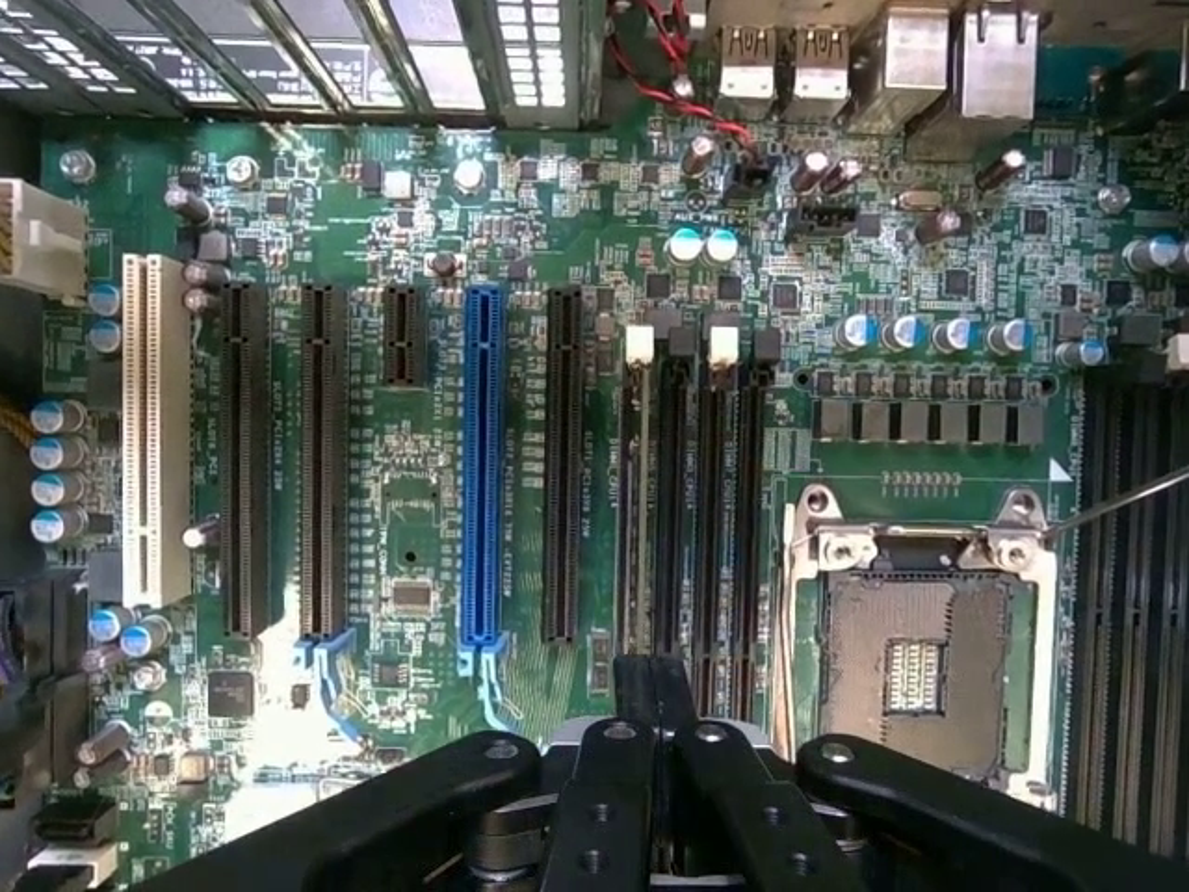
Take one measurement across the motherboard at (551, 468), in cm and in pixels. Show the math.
True size ≈ 26.6 cm
Edge pixels: (78, 503), (1079, 430)
Apparent size = √((1079 − 78)² + (503 − 430)²) = 1004 px
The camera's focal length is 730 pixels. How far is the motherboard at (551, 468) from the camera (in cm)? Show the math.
Distance from the camera = focal length × true size / apparent size = 730 × 26.6 / 1004 = 19.3 cm
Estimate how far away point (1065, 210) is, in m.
0.193
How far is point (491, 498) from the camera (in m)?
0.187
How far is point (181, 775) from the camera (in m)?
0.193
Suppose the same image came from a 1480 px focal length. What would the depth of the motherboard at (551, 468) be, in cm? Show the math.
Distance from the camera = focal length × true size / apparent size = 1480 × 26.6 / 1004 = 39.2 cm
